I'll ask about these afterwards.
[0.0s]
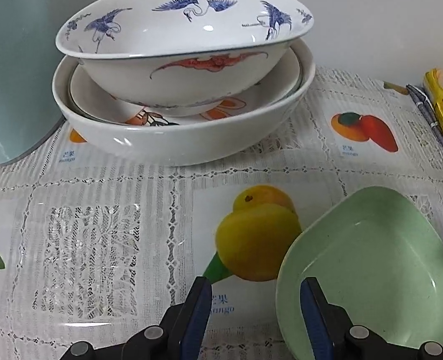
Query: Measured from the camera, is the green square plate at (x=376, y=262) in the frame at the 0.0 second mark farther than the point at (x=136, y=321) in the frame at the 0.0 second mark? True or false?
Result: True.
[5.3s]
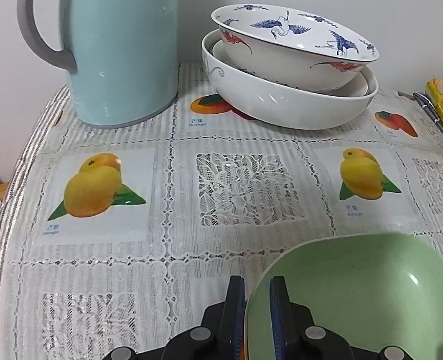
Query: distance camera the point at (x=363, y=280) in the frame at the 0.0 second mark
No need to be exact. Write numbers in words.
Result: Fourteen centimetres.
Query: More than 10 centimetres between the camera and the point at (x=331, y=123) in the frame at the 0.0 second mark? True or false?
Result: True.
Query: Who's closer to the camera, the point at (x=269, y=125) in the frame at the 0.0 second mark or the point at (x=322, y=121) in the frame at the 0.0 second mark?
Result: The point at (x=269, y=125) in the frame at the 0.0 second mark.
